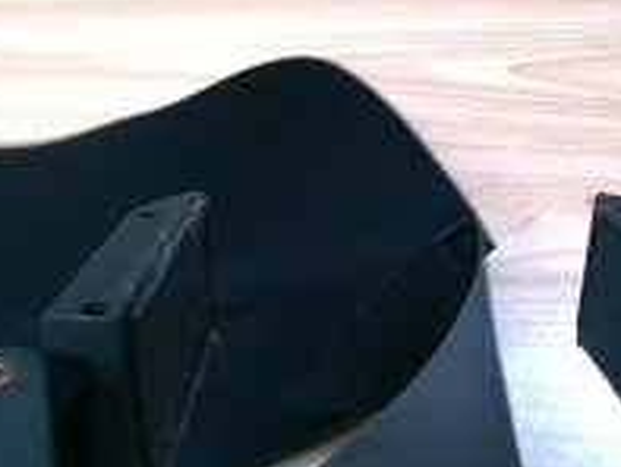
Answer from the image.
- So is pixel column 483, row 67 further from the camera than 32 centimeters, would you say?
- No.
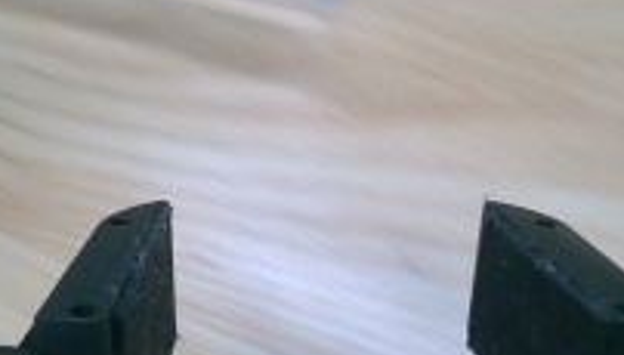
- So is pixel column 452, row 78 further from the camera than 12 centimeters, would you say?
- Yes.
